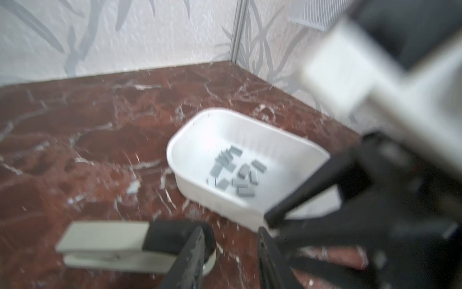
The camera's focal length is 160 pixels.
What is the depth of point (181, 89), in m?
0.46
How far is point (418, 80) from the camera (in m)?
0.06
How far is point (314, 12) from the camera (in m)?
0.46
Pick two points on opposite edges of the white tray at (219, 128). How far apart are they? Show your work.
True span ≈ 17.2 cm
Opposite edges: (218, 213), (262, 122)
Apparent span = √((262 - 218)² + (213 - 122)²) = 101 px
